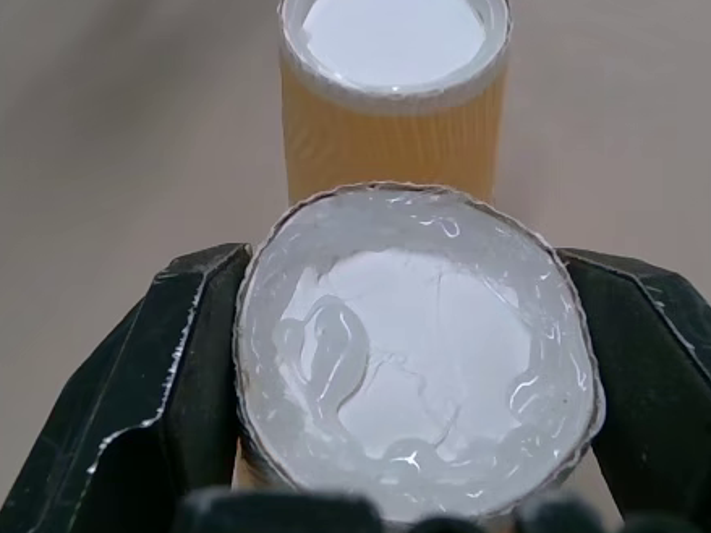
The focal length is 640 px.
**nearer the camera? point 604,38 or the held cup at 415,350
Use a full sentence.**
Of point 604,38 and the held cup at 415,350, the shallower in depth is the held cup at 415,350.

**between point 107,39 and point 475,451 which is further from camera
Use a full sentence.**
Of point 107,39 and point 475,451, the more distant from the viewpoint is point 107,39.

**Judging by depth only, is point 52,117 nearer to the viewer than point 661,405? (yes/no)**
no

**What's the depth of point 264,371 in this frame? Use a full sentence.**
The camera is separated from point 264,371 by 8.3 cm.

